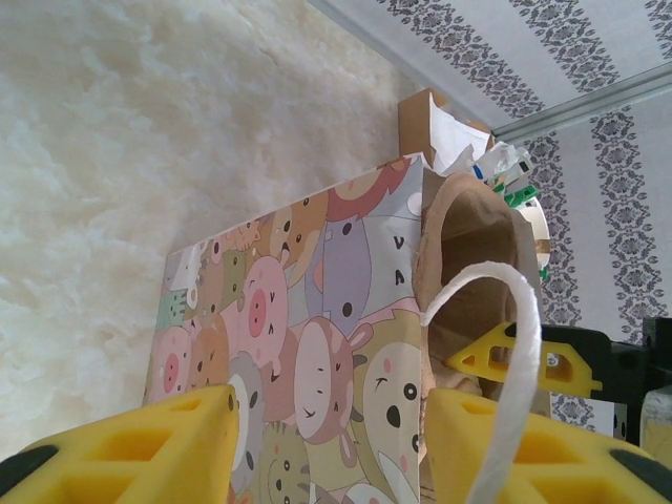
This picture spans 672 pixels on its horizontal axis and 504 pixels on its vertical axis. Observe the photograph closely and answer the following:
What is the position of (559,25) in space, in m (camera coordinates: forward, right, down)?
(0.645, 0.364, -0.363)

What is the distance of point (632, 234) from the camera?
747 mm

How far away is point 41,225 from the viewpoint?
302 millimetres

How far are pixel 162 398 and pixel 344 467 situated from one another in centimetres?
19.8

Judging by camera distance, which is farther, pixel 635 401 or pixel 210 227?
pixel 210 227

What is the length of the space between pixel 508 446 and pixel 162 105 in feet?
1.328

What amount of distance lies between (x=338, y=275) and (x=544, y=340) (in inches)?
3.50

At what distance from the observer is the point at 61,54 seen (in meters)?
0.329

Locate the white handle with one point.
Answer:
[525,348]

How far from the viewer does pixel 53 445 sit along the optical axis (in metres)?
0.064

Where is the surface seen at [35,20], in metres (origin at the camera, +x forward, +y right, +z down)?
(0.320, -0.230, -0.184)

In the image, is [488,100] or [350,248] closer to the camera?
[350,248]

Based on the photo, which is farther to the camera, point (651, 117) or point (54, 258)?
point (651, 117)

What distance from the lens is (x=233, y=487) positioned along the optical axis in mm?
201

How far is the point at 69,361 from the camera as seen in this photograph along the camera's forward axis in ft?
0.986

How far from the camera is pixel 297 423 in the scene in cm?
17.4

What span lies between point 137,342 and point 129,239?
85 millimetres

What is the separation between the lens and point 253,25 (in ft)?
1.556
